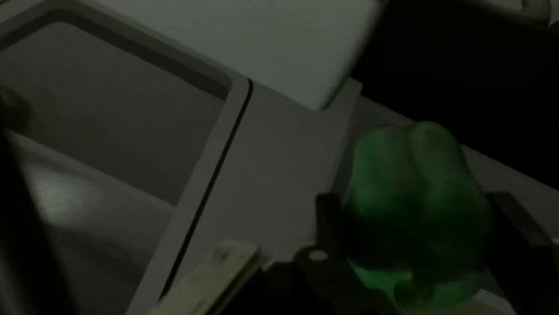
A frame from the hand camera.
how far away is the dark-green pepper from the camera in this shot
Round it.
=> around 6 in
